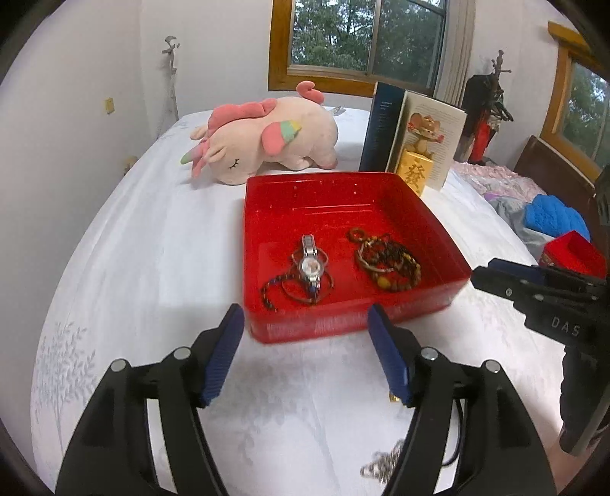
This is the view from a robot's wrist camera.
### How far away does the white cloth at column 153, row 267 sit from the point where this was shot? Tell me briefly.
Close to 28.7 cm.

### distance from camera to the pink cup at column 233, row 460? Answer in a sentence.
I can't see the pink cup here.

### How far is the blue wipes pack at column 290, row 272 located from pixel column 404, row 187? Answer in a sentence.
I can't tell, because I don't see any blue wipes pack.

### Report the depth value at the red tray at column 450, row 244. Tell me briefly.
Roughly 25.8 cm.

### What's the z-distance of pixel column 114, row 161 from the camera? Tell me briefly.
About 99.4 cm.

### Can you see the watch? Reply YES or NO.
YES

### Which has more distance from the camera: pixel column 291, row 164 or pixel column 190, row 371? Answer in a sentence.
The more distant is pixel column 291, row 164.

